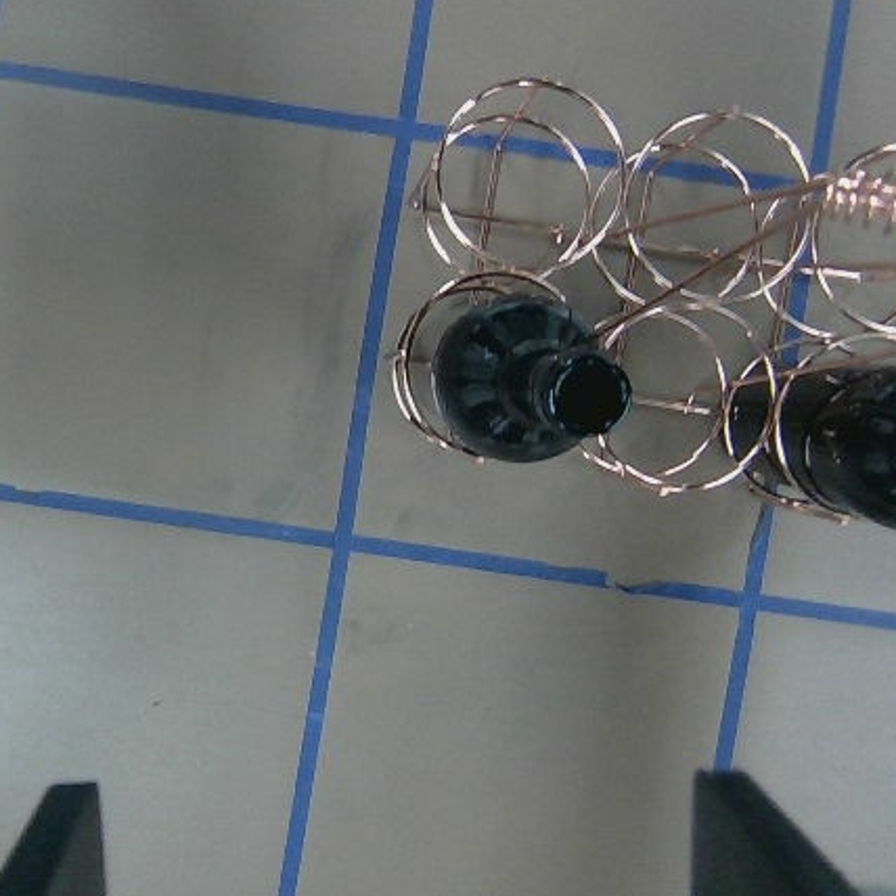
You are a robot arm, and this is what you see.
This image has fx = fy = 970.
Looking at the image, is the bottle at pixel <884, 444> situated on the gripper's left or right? right
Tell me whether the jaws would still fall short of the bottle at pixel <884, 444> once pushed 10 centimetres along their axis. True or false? true
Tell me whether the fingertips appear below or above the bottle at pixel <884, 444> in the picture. below
